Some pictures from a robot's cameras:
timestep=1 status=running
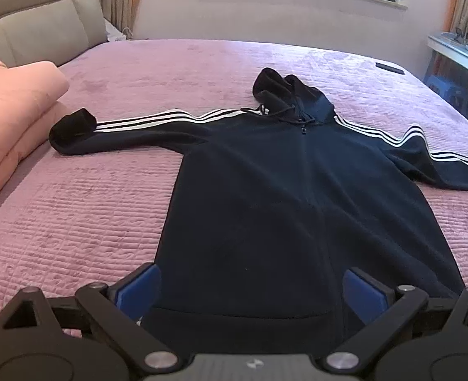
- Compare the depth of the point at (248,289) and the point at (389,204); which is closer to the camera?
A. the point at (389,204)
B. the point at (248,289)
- B
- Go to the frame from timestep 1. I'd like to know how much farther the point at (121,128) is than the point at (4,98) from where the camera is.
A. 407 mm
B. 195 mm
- B
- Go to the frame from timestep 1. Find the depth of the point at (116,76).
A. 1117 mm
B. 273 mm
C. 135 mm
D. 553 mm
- A
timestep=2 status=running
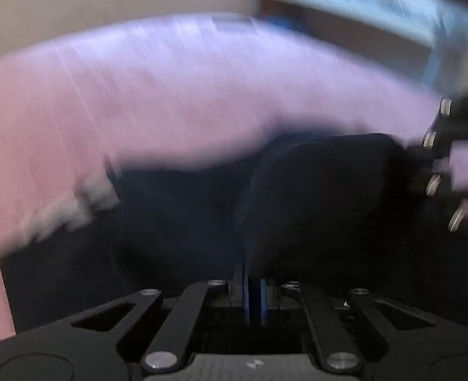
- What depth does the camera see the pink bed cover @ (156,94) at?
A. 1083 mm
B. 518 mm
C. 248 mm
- B
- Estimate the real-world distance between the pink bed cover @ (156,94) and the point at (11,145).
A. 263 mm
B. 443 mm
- A
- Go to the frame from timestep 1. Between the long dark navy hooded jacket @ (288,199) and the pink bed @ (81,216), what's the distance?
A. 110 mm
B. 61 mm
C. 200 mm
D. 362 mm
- D
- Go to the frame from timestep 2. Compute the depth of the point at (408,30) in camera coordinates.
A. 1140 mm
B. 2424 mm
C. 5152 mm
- A
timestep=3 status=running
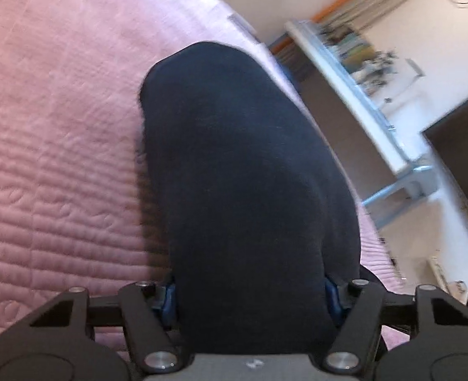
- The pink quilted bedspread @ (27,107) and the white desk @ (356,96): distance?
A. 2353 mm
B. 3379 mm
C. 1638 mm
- C
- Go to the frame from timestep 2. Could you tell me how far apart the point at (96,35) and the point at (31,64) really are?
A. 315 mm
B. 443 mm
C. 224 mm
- A
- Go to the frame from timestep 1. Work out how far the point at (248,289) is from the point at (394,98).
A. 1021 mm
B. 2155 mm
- A
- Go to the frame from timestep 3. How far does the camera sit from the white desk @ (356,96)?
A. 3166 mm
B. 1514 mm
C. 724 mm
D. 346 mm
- B
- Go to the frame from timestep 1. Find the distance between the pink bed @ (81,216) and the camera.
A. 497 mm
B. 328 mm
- A
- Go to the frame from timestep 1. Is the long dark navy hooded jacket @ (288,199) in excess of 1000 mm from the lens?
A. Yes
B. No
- B
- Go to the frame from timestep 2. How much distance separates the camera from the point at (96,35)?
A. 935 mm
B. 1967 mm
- A
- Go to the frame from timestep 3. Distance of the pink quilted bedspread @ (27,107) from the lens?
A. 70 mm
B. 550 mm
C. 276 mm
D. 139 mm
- D
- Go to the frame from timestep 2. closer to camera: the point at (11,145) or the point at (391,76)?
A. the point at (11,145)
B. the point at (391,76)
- A
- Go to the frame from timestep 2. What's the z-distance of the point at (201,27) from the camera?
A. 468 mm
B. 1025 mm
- B
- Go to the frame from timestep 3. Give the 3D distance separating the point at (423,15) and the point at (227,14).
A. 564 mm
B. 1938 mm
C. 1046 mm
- B
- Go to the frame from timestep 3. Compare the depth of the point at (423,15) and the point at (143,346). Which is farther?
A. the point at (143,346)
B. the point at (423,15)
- B
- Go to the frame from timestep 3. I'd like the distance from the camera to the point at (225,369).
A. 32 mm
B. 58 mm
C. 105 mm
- B
